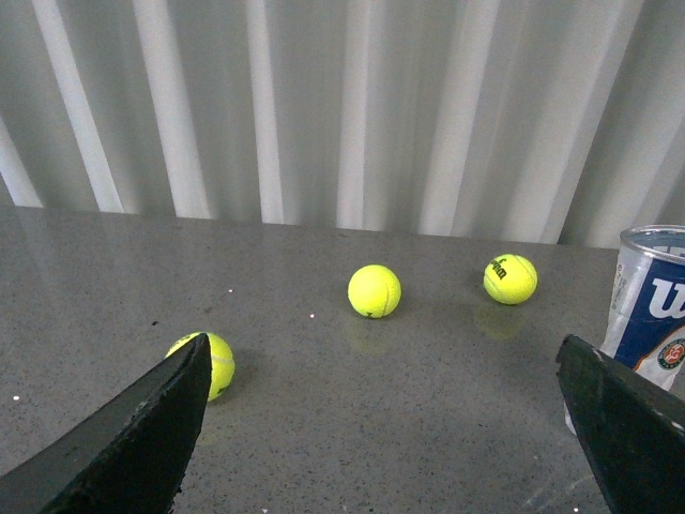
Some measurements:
Prompt: Does the surface at <332, 416> or the can near <651, 305> sit farther from the camera?
Response: The surface at <332, 416>

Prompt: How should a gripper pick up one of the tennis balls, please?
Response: Grasp gently around its middle.

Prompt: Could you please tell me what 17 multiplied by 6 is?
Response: It is 102.

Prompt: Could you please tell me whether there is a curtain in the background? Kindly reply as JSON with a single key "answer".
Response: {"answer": "yes"}

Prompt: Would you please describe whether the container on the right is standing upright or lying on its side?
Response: The container is standing upright.

